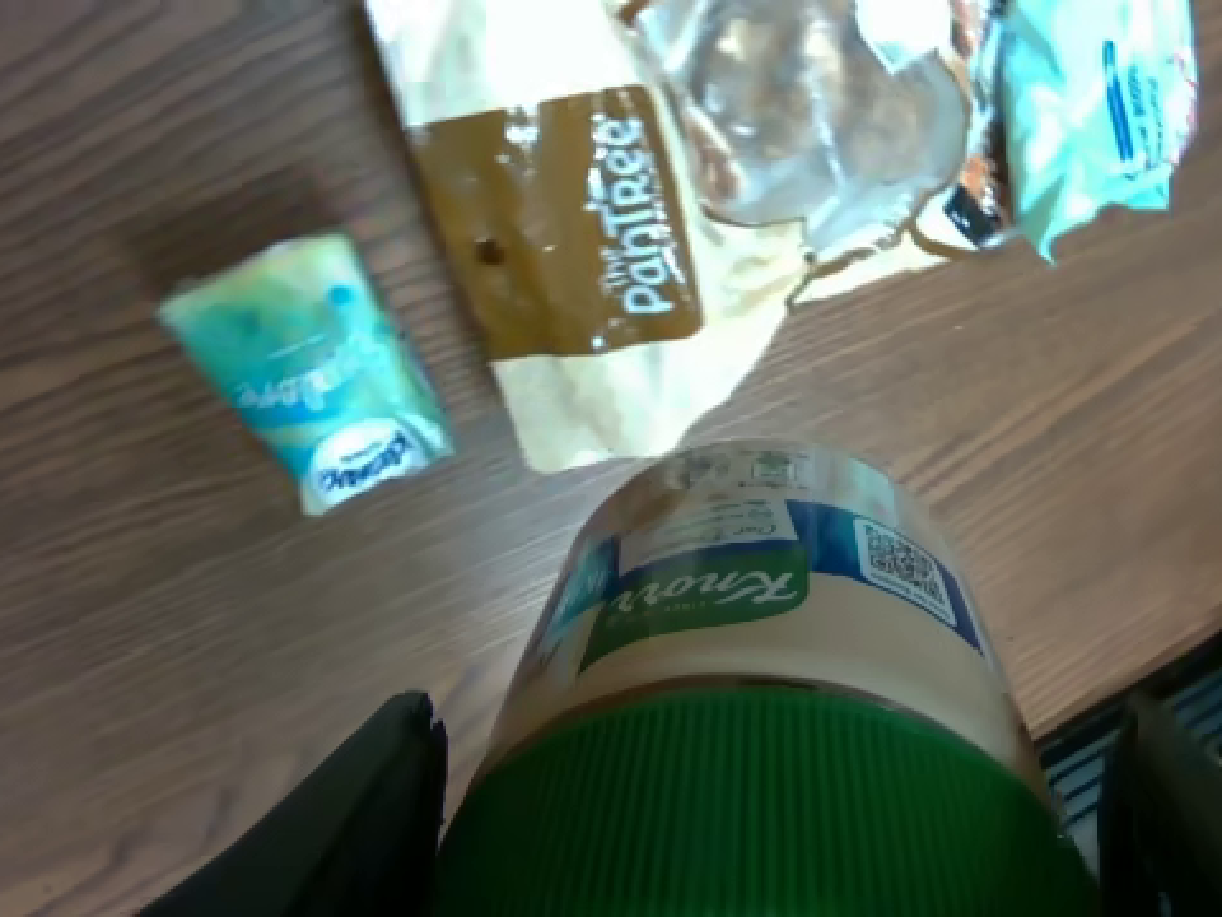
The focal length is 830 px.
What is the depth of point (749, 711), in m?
0.069
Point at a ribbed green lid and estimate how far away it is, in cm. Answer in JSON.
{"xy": [716, 801], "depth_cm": 6.4}
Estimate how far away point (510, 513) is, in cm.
30.4
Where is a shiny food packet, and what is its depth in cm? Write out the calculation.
Location: (281, 327)
Edges: (245, 261), (371, 488)
Span in the image = √((371 − 245)² + (488 − 261)²) = 260 px
True span ≈ 7.2 cm
Distance from the camera = focal length × true span ÷ span in the image = 830 × 7.2 ÷ 260 = 23.0 cm
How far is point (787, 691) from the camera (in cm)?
7.1
